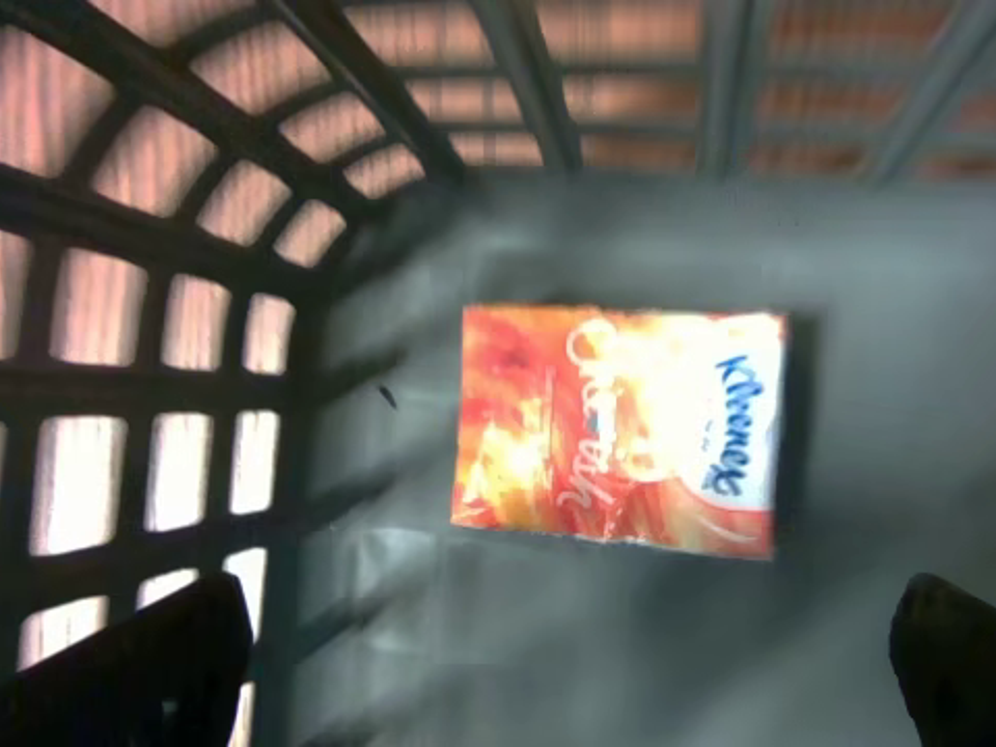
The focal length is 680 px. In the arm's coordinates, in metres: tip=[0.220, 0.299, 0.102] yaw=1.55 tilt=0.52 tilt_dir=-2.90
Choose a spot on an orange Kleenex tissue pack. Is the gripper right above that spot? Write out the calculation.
Orange Kleenex tissue pack: pixel (619, 434)
Where the gripper would land: (599, 535)
Error right in the picture: about 0.005 m
Error up in the picture: about 0.023 m
Picture right, in the arm's axes = (cos(yaw), sin(yaw)) = (cos(1.55), sin(1.55)) = (0.021, 1.000)
Picture up, in the arm's axes = (-sin(yaw), cos(yaw)) = (-1.000, 0.021)
Move = error right * picture right + error up * picture up = 0.005 * (0.021, 1.000) + 0.023 * (-1.000, 0.021) = (-0.023, 0.005) m
Target = tip + move = (0.220, 0.299) + (-0.023, 0.005) = (0.197, 0.304) m
Distance to move = sqrt((-0.023)^2 + 0.005^2) = 0.024 m
Lined up (within 0.02 m)? 0.024 >= 0.02, so no
